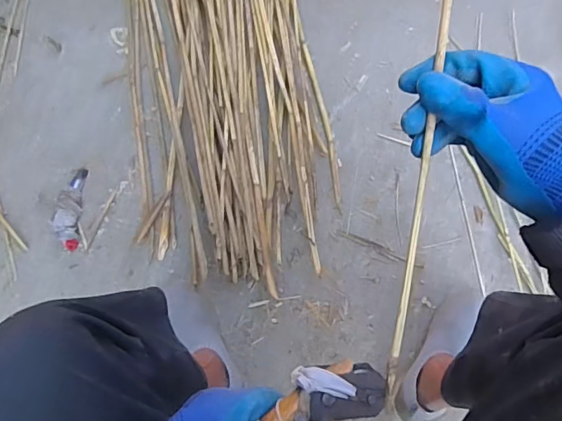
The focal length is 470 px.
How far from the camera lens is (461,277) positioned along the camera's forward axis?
900 mm

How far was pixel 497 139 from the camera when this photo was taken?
29.5 cm

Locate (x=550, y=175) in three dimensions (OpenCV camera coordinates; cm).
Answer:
(17.0, -2.2, 29.1)

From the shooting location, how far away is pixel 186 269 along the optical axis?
90.6cm

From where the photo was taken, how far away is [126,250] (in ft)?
3.006

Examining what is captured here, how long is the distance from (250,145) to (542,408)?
661 mm

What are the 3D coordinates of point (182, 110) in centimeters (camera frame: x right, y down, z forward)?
(-19.5, -19.8, 93.7)

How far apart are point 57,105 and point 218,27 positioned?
0.369 metres

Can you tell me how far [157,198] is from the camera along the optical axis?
926 millimetres

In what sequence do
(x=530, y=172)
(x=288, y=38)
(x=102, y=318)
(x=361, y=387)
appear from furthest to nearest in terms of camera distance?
(x=288, y=38), (x=102, y=318), (x=361, y=387), (x=530, y=172)

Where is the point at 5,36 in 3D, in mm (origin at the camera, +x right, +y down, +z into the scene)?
(-600, -379, 1041)

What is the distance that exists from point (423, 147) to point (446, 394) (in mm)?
497

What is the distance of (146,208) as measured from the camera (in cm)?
93.1

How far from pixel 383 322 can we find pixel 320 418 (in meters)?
0.572

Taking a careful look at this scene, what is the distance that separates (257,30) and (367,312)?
0.618 metres

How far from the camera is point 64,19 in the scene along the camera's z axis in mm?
1042

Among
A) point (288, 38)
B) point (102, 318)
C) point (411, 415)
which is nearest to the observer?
point (102, 318)

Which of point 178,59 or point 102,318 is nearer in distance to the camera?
point 102,318

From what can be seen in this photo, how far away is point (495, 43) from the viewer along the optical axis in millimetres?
1010

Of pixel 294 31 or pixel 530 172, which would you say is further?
pixel 294 31

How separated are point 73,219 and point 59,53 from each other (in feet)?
1.238

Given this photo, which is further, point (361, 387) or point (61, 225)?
point (61, 225)

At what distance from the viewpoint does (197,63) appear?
954 mm
